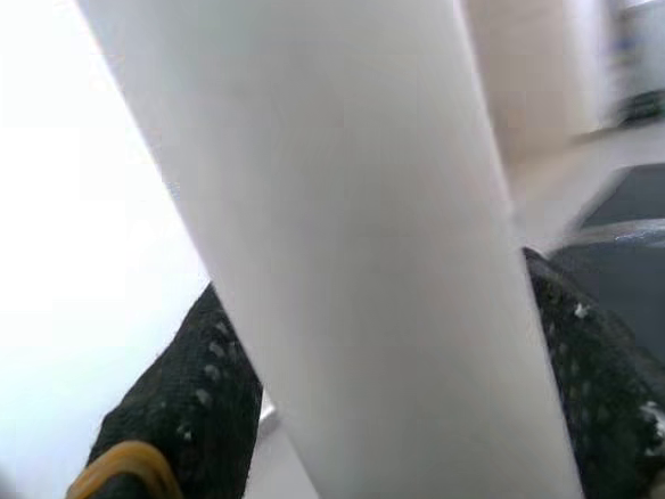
measured distance point (x=536, y=477) to point (x=589, y=368) (centimetres): 1.6
sensor-to-point (x=589, y=368) distance (centimetres): 6.1
point (x=247, y=416) distance from viewpoint (centimetres): 6.9
estimated depth of point (x=543, y=405) (centimetres): 6.0
measured distance point (x=543, y=405) to point (x=435, y=139) (centimetres): 3.9
range to point (x=435, y=139) (centimetres): 5.1
point (x=276, y=383) → point (x=247, y=416) length (centimetres): 1.6
